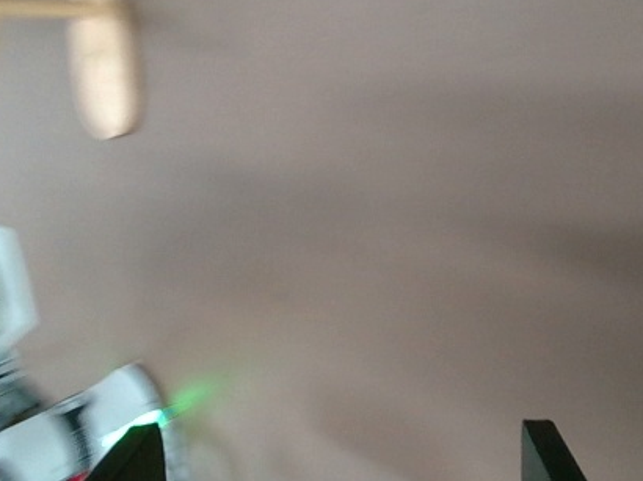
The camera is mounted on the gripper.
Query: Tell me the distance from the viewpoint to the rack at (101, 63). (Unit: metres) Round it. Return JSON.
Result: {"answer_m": 0.94}
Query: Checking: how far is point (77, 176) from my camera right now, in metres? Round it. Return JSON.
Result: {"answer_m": 1.12}
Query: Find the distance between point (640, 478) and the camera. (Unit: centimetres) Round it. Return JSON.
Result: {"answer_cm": 49}
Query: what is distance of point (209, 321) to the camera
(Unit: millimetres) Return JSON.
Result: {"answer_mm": 927}
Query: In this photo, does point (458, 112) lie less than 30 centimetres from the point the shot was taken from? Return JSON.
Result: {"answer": false}
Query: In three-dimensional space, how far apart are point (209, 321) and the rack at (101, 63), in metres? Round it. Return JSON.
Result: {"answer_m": 0.42}
